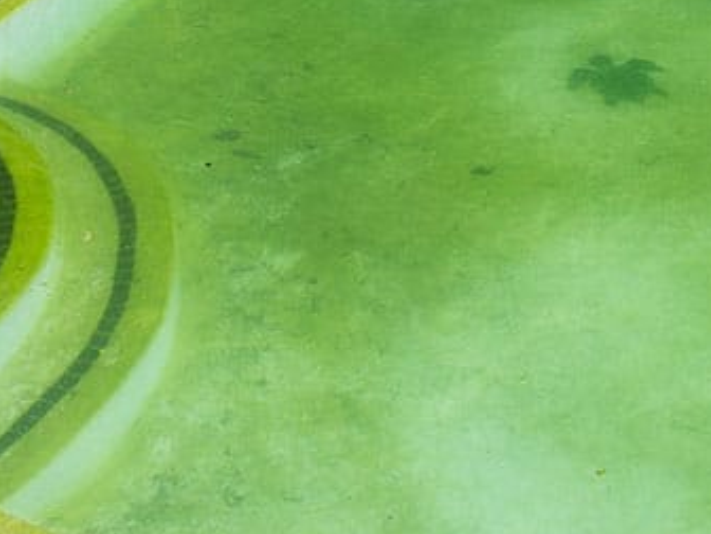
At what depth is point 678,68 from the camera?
6345 millimetres

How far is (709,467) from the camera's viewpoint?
4.14m

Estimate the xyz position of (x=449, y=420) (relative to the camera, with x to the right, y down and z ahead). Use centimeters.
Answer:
(32, 51, 439)

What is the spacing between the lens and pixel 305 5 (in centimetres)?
706

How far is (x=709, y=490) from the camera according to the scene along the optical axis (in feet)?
13.3

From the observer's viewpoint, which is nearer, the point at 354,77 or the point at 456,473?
the point at 456,473

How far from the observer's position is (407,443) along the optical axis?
14.2ft

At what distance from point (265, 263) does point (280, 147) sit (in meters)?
0.87

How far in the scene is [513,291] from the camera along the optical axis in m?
4.94

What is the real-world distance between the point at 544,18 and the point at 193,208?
8.05 ft

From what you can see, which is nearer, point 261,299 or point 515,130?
point 261,299

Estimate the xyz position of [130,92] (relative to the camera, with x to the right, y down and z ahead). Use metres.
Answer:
(-1.05, -0.82, 6.25)

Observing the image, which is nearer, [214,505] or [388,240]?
[214,505]

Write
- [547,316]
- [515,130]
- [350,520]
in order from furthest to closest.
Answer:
[515,130] → [547,316] → [350,520]

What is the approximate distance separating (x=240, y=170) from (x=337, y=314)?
42.7 inches

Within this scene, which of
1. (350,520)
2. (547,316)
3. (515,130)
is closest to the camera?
(350,520)

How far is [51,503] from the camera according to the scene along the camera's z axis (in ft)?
13.6

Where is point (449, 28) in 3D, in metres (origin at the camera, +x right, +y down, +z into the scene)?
(0.49, -1.25, 6.79)

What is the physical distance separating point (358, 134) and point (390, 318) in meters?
1.32

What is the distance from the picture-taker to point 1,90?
6312 mm

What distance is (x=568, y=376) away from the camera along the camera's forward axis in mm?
4553

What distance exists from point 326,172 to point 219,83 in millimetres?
978

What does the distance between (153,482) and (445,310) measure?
1.25 m
